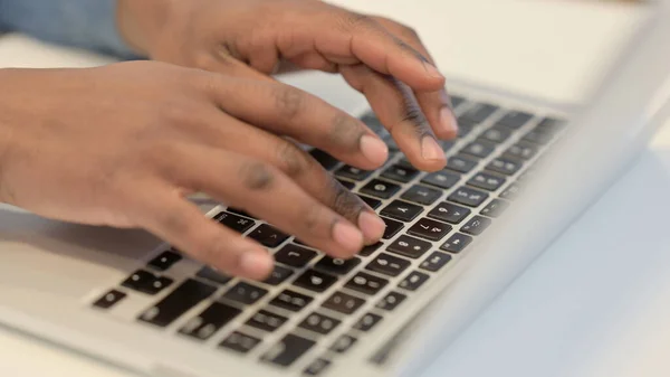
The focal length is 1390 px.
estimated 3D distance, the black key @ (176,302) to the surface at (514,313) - 164 mm
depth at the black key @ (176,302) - 649 mm
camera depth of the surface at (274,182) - 671 mm
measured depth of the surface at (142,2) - 940 mm
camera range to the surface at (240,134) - 694 mm
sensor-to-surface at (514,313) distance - 677 mm
